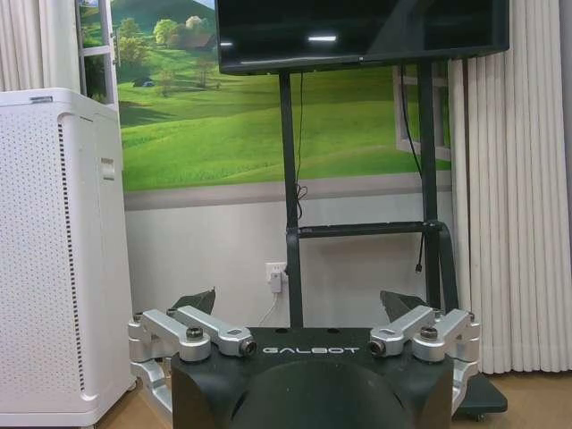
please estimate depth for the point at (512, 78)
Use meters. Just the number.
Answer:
1.210
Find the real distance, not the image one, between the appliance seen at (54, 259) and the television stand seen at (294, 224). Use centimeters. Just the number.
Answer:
78.8
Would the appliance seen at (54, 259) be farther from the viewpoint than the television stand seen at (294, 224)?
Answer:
No.
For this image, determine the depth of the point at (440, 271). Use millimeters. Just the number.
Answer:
1318
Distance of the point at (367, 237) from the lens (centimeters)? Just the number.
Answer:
144.7
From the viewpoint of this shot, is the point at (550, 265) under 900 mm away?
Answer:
No.
